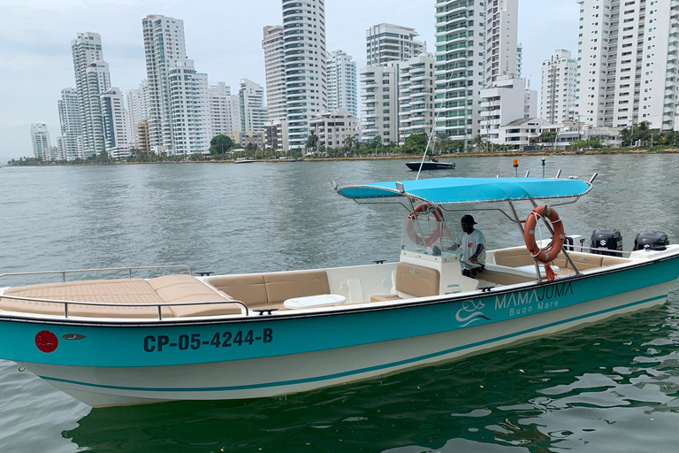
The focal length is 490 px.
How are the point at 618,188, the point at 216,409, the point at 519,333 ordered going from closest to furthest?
the point at 216,409, the point at 519,333, the point at 618,188

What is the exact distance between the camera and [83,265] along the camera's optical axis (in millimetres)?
15555

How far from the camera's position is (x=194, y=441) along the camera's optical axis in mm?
5438

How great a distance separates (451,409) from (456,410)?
70 millimetres

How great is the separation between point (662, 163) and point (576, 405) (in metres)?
62.6

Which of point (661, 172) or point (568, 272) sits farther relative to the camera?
point (661, 172)

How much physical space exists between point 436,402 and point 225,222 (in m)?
19.4

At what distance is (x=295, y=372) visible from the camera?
594 cm

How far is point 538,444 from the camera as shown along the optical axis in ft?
17.6

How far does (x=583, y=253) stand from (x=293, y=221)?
53.2 feet

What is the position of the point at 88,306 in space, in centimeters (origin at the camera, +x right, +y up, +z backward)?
(-270, -86, -526)

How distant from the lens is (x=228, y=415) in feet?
19.2

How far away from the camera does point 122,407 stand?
596cm

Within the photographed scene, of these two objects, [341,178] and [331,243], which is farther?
[341,178]

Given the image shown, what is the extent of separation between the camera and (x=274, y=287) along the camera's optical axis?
25.0 ft

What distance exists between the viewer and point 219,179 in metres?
63.3

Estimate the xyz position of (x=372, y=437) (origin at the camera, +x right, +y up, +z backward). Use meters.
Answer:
(0.37, -2.37, -5.48)

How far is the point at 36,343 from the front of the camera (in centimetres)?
500

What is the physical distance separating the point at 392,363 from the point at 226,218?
2017cm

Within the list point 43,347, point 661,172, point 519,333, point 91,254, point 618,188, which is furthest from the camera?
point 661,172

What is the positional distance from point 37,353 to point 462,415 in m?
4.83

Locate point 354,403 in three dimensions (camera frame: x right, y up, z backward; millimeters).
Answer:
(185, -2236, -6176)
